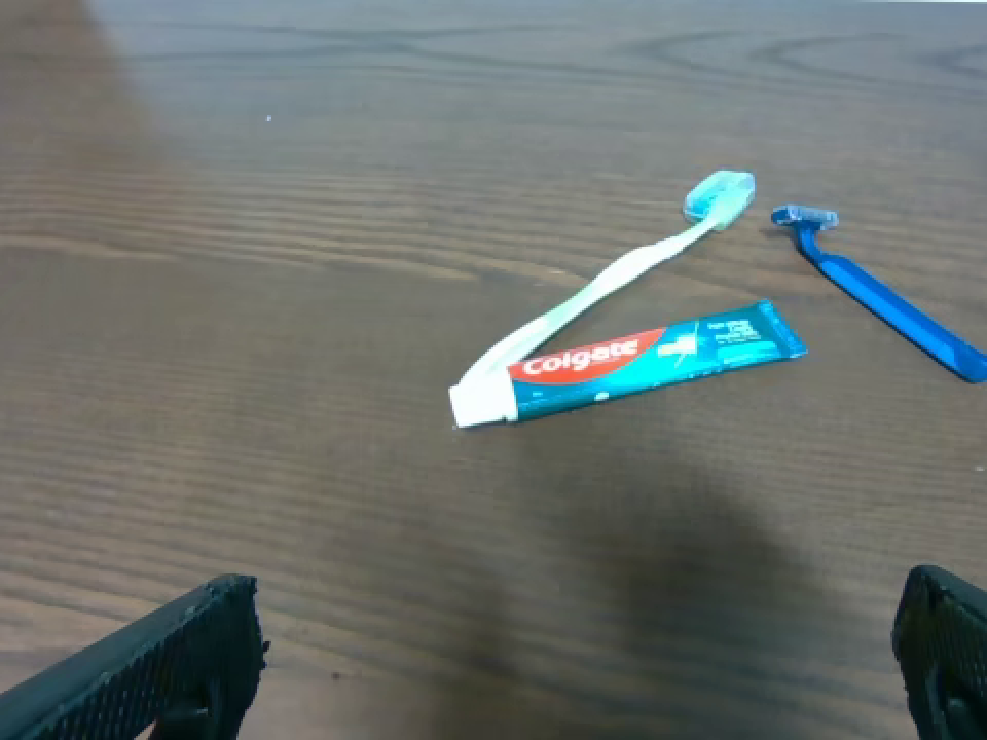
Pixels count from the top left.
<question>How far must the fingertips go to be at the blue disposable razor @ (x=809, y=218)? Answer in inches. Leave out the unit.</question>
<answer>10.7</answer>
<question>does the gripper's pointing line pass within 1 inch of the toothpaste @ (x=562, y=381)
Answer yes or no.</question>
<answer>no</answer>
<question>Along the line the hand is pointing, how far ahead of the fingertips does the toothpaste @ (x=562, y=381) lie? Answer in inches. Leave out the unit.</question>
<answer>6.4</answer>
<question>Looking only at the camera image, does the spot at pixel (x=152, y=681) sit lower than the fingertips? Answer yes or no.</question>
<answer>yes</answer>
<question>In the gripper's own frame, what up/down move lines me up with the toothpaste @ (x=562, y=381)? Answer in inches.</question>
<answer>down by 1.8</answer>
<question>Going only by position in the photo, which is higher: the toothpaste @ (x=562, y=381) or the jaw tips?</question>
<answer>the toothpaste @ (x=562, y=381)</answer>
